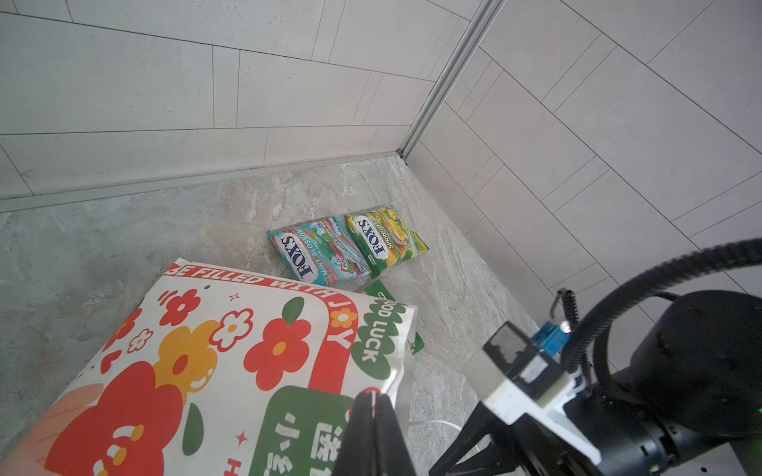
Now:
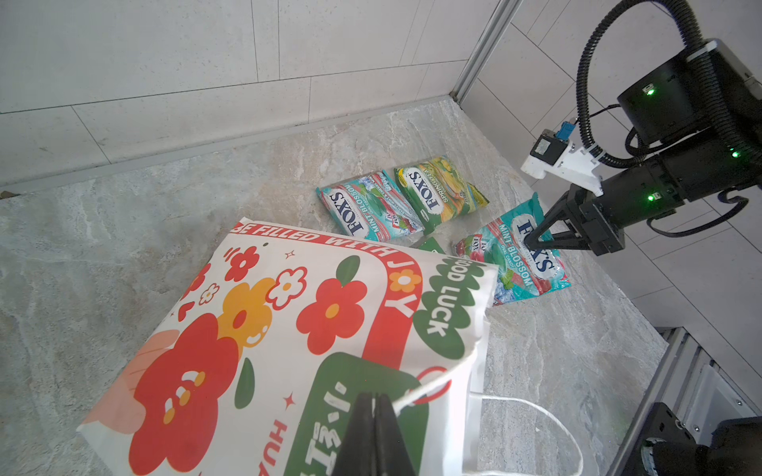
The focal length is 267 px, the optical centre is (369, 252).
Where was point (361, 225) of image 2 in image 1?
[310, 268]
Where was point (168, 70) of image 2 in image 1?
[118, 110]
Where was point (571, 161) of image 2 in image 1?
moved
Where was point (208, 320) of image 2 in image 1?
[141, 369]
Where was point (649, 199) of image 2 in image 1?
moved
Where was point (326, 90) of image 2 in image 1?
[283, 140]
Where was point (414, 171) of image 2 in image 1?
[363, 219]
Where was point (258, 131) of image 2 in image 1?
[210, 172]
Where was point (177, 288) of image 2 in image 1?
[102, 334]
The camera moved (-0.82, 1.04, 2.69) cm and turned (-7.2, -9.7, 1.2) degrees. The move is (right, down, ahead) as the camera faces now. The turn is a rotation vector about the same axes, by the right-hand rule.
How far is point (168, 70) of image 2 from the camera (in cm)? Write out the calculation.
In image 1: (118, 110)
Lens distortion: small, but non-square pixels can throw off triangulation
Depth by eye ≈ 36.0 cm
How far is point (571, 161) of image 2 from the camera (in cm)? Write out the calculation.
In image 1: it moved, so can't triangulate
Depth by eye ≈ 33.4 cm
